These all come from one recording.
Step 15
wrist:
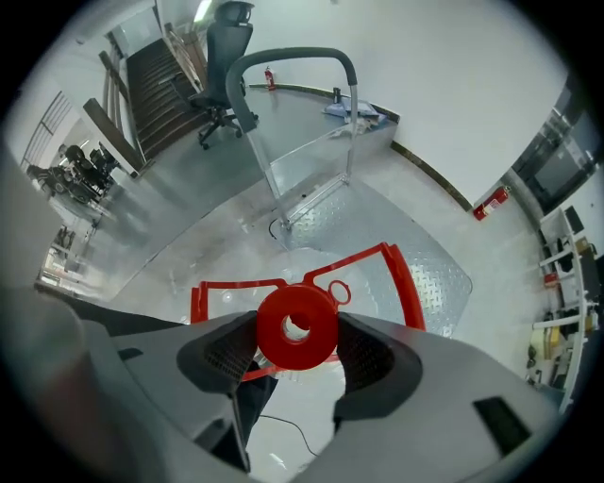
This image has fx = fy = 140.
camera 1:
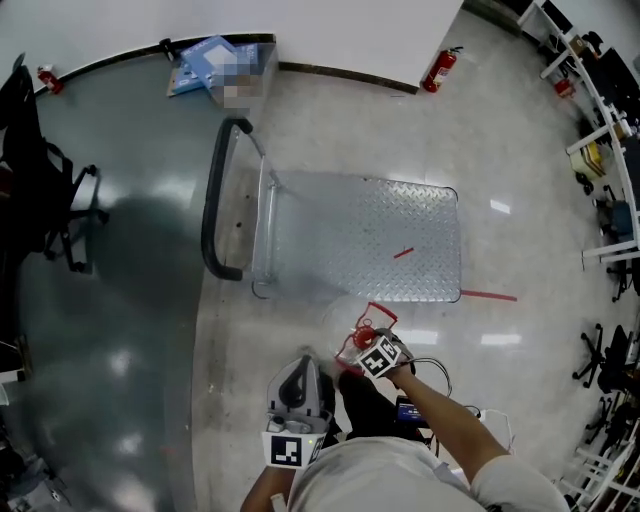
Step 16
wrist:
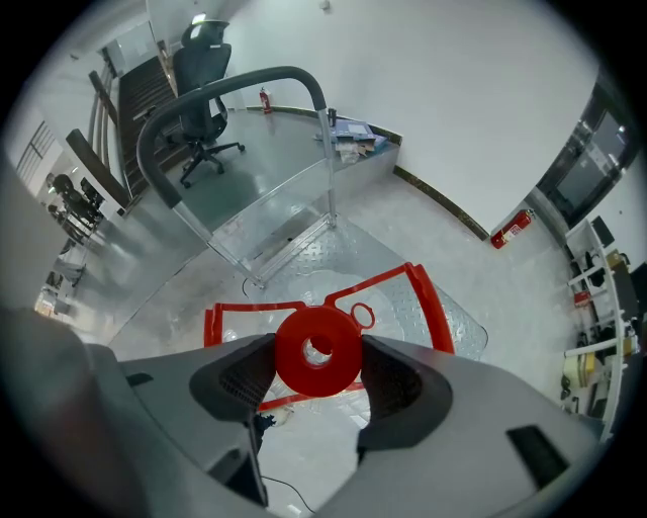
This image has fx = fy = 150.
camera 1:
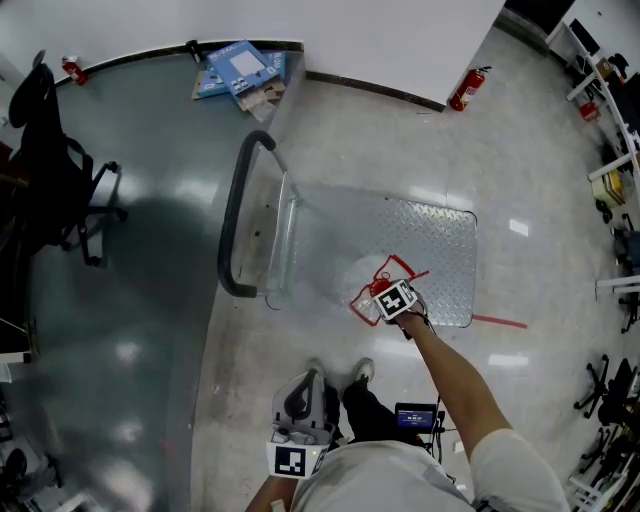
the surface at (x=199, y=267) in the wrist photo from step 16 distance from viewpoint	69.6 cm
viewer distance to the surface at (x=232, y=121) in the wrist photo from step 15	113.4 cm
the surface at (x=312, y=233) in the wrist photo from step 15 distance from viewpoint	70.3 cm
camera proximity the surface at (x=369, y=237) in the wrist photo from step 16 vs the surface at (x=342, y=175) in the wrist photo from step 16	the surface at (x=369, y=237) in the wrist photo from step 16
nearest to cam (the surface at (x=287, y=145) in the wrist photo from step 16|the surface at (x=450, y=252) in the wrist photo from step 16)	the surface at (x=450, y=252) in the wrist photo from step 16
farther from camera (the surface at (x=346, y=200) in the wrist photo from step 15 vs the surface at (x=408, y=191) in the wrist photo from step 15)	the surface at (x=408, y=191) in the wrist photo from step 15
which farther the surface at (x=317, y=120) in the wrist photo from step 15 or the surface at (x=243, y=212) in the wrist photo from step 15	the surface at (x=317, y=120) in the wrist photo from step 15
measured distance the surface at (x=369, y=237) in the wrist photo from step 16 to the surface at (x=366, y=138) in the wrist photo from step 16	77.1 cm
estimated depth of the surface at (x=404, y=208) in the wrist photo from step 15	90.8 cm
